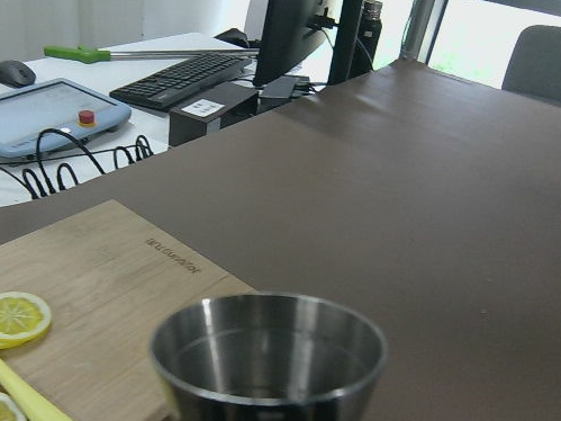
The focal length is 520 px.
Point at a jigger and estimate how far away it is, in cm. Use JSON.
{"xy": [269, 376], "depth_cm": 16.8}
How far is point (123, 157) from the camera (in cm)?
89.4
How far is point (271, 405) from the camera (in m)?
0.118
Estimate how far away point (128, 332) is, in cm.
42.7
